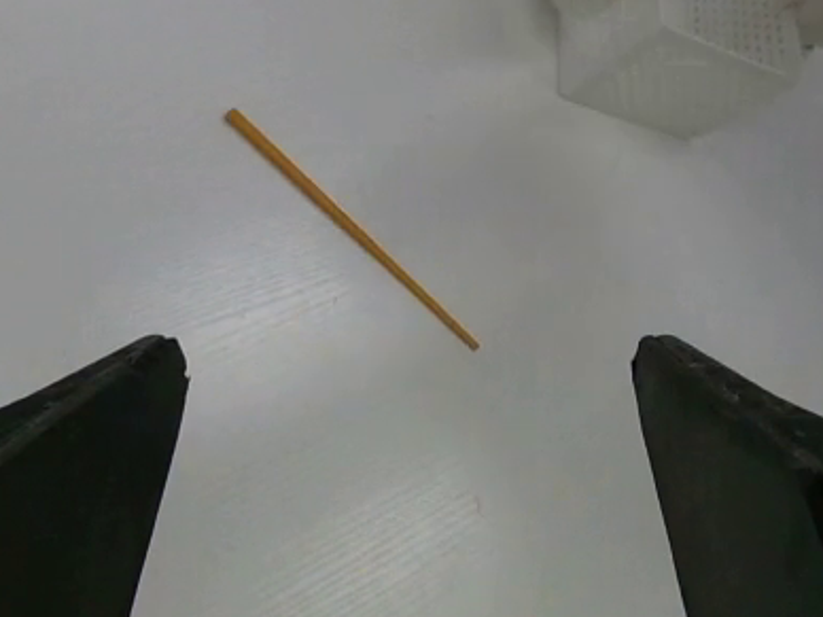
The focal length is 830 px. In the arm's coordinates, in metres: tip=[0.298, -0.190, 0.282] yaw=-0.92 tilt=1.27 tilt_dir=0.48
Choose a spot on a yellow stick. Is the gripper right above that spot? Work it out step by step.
Yellow stick: at (234, 117)
Going straight down, the gripper lands at: (152, 471)
Offset right in the picture ≈ 0.021 m
Offset up in the picture ≈ 0.180 m
Picture right, in the arm's axes = (cos(yaw), sin(yaw)) = (cos(-0.92), sin(-0.92)) = (0.606, -0.796)
Picture up, in the arm's axes = (-sin(yaw), cos(yaw)) = (0.796, 0.606)
Move = offset right · picture right + offset up · picture up = 0.021 · (0.606, -0.796) + 0.180 · (0.796, 0.606) = (0.156, 0.092) m
New position = tip + move = (0.298, -0.190) + (0.156, 0.092) = (0.454, -0.098) m
Length of the move = √(0.156² + 0.092²) = 0.181 m
Lined up (within 0.02 m)? 0.181 ≥ 0.02, so no
